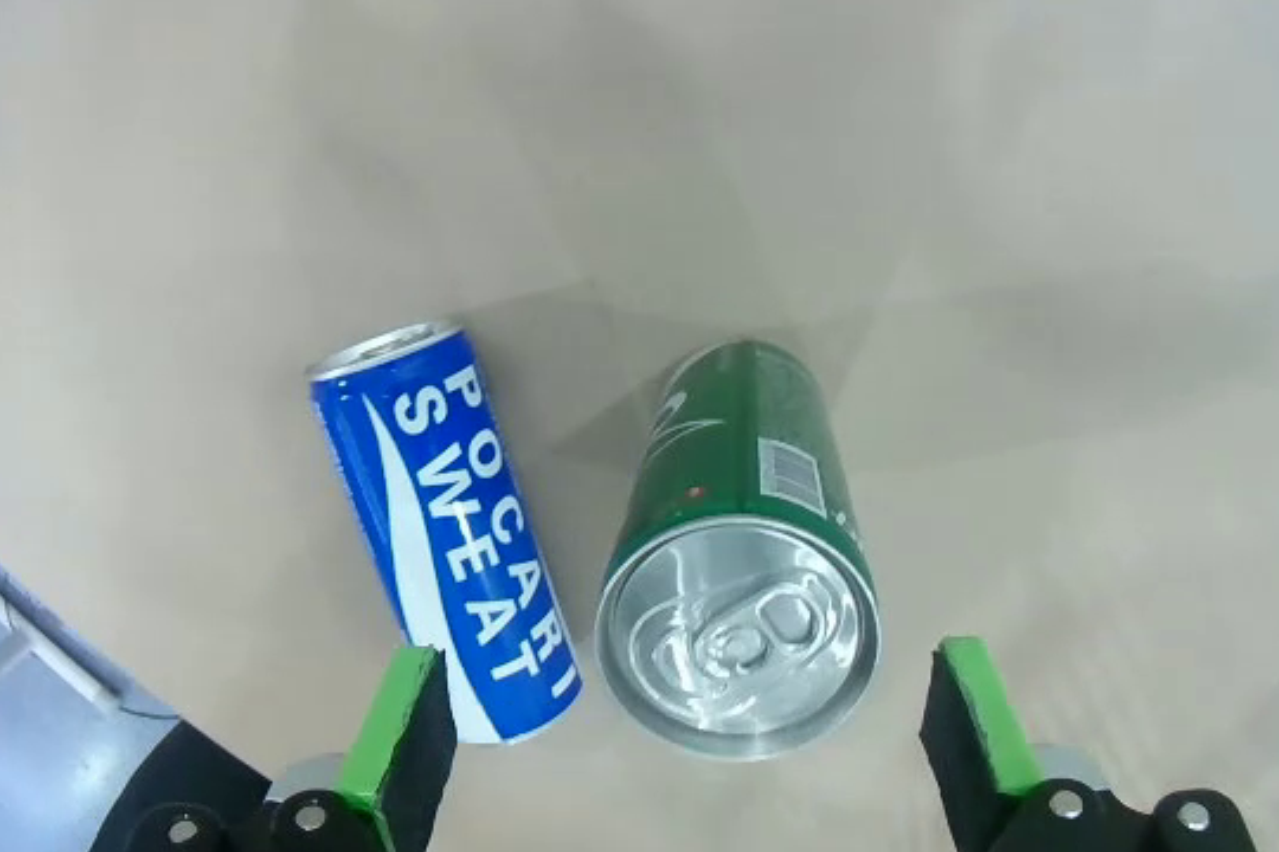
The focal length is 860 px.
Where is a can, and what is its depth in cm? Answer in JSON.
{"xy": [403, 408], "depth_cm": 23.5}
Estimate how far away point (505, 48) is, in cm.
24.1
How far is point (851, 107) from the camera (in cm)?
23.4
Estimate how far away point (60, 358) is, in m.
0.296
